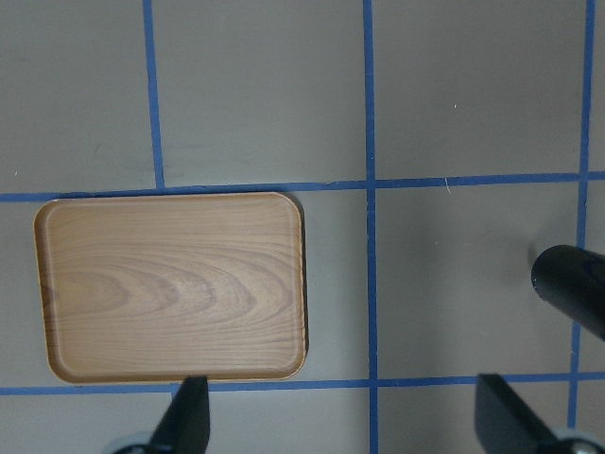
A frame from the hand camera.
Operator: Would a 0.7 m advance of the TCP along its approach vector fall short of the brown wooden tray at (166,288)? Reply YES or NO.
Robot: NO.
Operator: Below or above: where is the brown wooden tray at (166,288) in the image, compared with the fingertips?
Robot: In the image, the brown wooden tray at (166,288) is above the fingertips.
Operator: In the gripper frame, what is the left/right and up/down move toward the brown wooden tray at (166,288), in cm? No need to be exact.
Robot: It's 18 cm left and 5 cm down in the gripper's frame.
